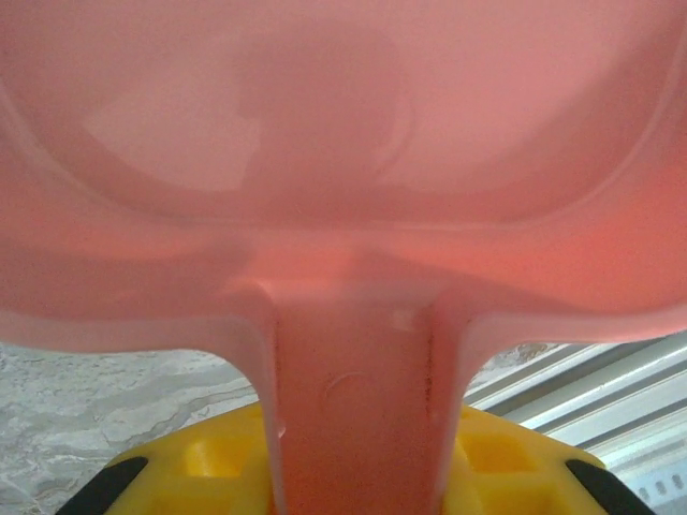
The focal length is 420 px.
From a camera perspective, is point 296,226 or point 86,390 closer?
point 296,226

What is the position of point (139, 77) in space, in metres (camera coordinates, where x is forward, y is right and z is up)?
(0.074, -0.037, 0.032)

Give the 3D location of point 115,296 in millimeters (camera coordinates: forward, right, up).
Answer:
(54, -30, -5)

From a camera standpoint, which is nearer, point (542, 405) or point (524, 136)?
point (524, 136)

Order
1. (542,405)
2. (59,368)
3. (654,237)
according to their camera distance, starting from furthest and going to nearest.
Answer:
(542,405), (59,368), (654,237)

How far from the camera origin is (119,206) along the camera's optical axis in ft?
0.262

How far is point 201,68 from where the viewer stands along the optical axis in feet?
0.241

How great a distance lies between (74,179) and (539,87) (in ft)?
0.289

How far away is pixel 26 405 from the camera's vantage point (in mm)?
222

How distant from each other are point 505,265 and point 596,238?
0.021m

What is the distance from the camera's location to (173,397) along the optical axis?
224mm

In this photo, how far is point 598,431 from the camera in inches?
9.85

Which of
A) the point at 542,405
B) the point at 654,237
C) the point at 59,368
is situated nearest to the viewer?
the point at 654,237

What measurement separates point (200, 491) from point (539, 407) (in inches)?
9.31

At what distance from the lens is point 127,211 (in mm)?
80

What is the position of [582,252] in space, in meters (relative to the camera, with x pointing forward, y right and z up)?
(0.071, 0.039, 0.001)

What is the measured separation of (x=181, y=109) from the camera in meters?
0.076

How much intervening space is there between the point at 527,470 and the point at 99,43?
9.8 centimetres

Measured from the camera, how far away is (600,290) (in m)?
0.061

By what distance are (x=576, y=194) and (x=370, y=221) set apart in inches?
1.59

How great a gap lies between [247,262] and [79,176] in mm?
42

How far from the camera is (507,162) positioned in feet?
0.264

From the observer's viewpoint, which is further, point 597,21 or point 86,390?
point 86,390
